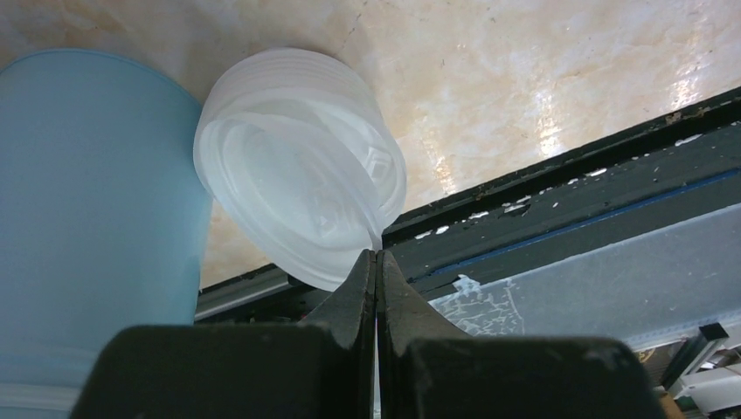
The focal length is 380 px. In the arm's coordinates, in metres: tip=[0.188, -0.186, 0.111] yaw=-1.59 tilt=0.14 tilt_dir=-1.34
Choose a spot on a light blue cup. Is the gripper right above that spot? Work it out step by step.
Light blue cup: pixel (107, 201)
Going straight down, the gripper lands at: (369, 215)
Offset right in the picture ≈ -0.098 m
Offset up in the picture ≈ 0.022 m
Picture right, in the arm's axes = (cos(yaw), sin(yaw)) = (cos(-1.59), sin(-1.59)) = (-0.019, -1.000)
Picture up, in the arm's axes = (-sin(yaw), cos(yaw)) = (1.000, -0.019)
Move = offset right × picture right + offset up × picture up = -0.098 × (-0.019, -1.000) + 0.022 × (1.000, -0.019) = (0.024, 0.098) m
Goal = tip + move = (0.188, -0.186) + (0.024, 0.098) = (0.212, -0.088) m
Length of the move = √(0.024² + 0.098²) = 0.101 m
Lined up (within 0.02 m)? 0.101 ≥ 0.02, so no
